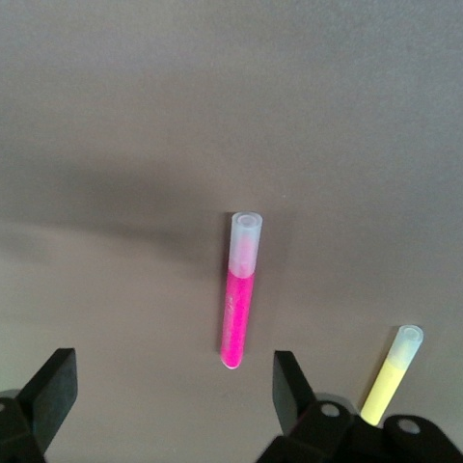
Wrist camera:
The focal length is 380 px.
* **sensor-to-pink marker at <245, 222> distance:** 198 millimeters
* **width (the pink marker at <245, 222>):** 15 millimeters
